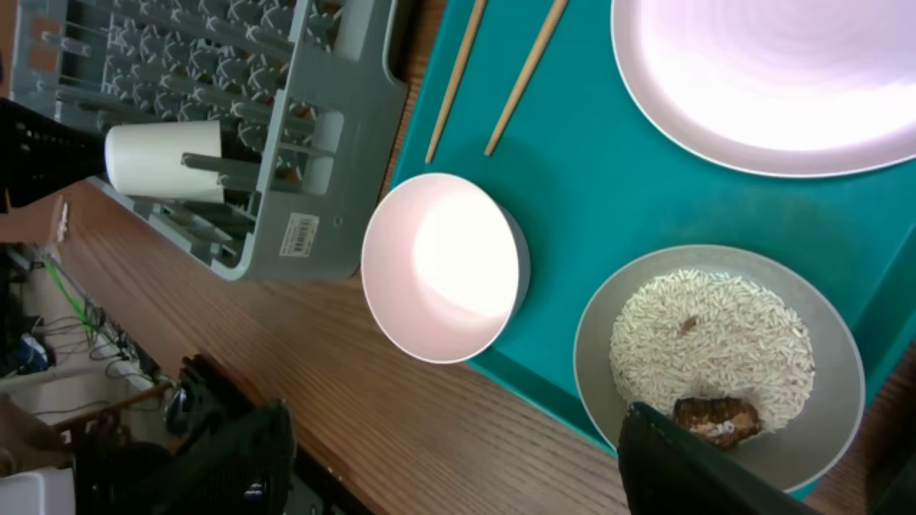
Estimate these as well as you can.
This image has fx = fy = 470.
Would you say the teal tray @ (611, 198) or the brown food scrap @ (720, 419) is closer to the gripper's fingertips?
the brown food scrap
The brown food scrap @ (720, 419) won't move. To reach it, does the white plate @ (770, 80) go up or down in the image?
down
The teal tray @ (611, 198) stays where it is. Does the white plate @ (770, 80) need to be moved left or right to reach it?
left
